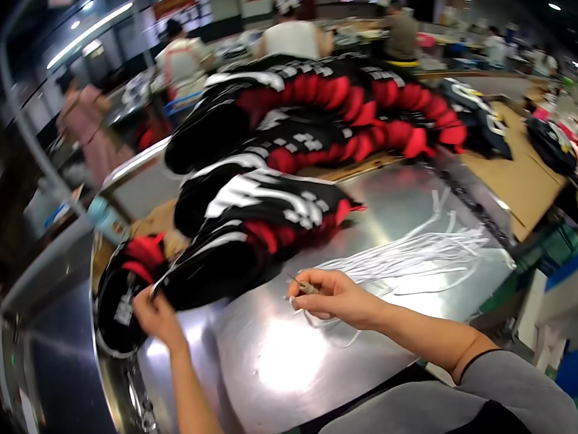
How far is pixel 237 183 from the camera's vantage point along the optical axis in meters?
0.497

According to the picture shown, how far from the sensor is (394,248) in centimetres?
51.8

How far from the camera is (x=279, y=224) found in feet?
1.614

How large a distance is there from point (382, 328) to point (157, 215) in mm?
723

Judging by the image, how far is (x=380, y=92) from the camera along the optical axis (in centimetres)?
58.2

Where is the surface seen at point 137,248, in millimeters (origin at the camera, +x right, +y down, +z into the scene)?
(-369, 71, 498)

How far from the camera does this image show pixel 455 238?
0.506 metres

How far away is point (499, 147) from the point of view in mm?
601

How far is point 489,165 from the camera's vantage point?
62.9cm

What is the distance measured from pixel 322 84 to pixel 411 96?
289 millimetres

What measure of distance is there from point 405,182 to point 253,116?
0.528 meters

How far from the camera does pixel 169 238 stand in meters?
0.618

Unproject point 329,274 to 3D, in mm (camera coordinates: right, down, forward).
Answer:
(50, 72, 295)

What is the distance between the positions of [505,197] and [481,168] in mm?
143

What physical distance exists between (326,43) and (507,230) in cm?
182.6

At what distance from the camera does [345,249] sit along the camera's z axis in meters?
0.629

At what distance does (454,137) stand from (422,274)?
1.525 feet

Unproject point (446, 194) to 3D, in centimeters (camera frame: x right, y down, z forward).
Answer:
(45.2, -6.9, 59.0)
